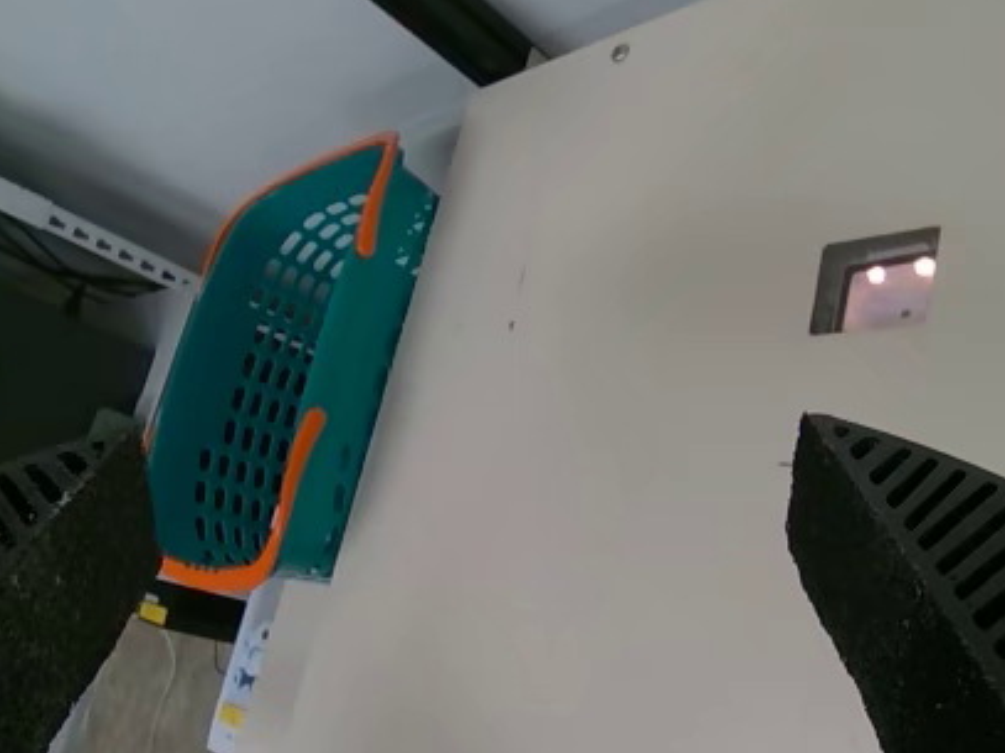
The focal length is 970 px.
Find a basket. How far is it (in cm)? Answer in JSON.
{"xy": [260, 438], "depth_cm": 93.4}
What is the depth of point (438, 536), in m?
0.651
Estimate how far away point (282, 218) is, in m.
0.943
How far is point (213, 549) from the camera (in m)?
0.883
